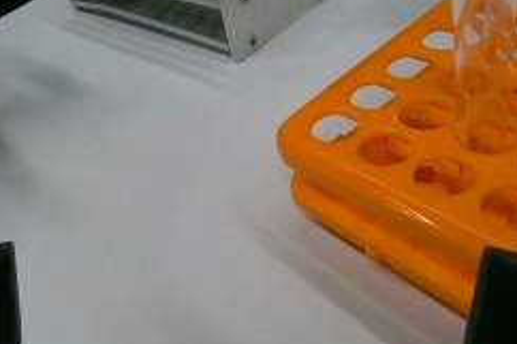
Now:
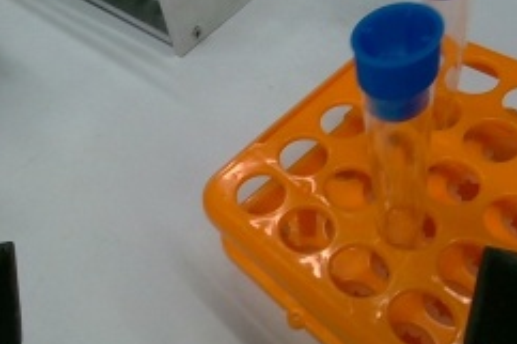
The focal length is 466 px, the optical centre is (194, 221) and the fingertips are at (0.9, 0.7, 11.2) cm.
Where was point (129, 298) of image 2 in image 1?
[196, 257]
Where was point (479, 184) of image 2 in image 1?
out of view
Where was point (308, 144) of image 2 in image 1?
[378, 88]
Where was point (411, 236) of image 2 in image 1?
[495, 139]
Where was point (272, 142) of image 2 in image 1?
[343, 87]
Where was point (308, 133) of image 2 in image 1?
[378, 78]
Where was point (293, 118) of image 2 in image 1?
[362, 68]
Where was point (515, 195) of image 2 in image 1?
out of view
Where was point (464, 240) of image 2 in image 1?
out of view
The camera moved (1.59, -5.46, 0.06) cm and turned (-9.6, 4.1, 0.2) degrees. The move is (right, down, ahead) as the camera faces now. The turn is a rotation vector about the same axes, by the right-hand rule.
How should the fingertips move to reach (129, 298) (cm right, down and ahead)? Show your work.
Match in image 1: (196, 257)
Lens distortion: small
Corrected for the turn = (196, 257) rotated by (9.6, -4.1, -0.2) degrees = (163, 179)
Shift in y = 179 - 298 = -119 px
Pixels from centre = 179 - 221 = -42 px
Depth = (focal length * move down - pixels from centre * move ahead) / shift = (466 * (-5.46) - (-42) * 0.06) / (-119) = (-2544.36 - (-2.52)) / (-119) = -2541.84 / (-119) = 21.4 cm
Right of the camera = (x - centre x) * depth / focal length = (129 - 194) * 21.4 / 466 = -3.0 cm
Down from the camera = (y - centre y) * depth / focal length = (298 - 221) * 21.4 / 466 = 3.5 cm
From the fingertips = (right, down, depth) - fingertips = (-3.0, 3.5, 21.4) - (0.9, 0.7, 11.2) = (-3.9, 2.8, 10.2) cm
Would closing now pinch that exact spot? no
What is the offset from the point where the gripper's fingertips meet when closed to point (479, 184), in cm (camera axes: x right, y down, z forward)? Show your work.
Match in image 1: out of view, so can't triangulate
Depth ~ 15.2 cm
Right of the camera = (x - centre x) * depth / focal length = (479 - 194) * 15.2 / 466 = 9.3 cm
Down from the camera = (y - centre y) * depth / focal length = (184 - 221) * 15.2 / 466 = -1.2 cm
From the fingertips = (right, down, depth) - fingertips = (9.3, -1.2, 15.2) - (0.9, 0.7, 11.2) = (8.4, -1.9, 4.0) cm
Would closing now pinch that exact spot? no
